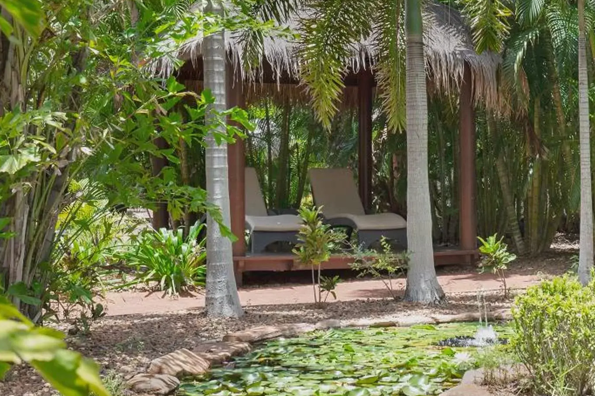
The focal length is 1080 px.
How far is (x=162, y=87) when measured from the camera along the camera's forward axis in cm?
653

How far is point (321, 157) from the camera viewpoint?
21.8 m

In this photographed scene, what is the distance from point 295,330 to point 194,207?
2131 millimetres

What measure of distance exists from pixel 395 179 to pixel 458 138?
10.1 feet

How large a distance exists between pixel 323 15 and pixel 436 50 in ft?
7.10

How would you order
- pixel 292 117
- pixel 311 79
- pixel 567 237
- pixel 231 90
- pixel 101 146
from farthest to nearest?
pixel 292 117, pixel 567 237, pixel 231 90, pixel 311 79, pixel 101 146

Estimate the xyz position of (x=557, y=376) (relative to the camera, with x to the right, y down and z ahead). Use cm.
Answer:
(132, 91, 543)

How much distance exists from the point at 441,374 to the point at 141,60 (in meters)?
2.73

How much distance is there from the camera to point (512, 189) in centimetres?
1562

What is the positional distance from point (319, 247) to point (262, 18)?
2.31 metres

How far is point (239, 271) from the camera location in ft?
40.7

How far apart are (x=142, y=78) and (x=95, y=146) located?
503mm

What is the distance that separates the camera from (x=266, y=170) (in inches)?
805

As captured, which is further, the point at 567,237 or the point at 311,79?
the point at 567,237

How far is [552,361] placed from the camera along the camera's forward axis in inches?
217

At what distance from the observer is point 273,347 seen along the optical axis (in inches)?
315

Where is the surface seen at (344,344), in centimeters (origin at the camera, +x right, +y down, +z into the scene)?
(35, 108, 800)

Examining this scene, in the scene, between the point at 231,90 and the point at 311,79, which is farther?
the point at 231,90

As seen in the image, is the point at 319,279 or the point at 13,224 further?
the point at 319,279

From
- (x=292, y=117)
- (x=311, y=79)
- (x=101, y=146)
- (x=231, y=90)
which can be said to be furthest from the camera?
(x=292, y=117)

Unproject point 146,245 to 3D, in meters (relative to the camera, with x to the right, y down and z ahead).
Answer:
(-1.54, 0.48, 11.32)

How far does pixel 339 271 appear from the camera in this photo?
13630 millimetres

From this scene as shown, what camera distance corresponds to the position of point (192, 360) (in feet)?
23.4
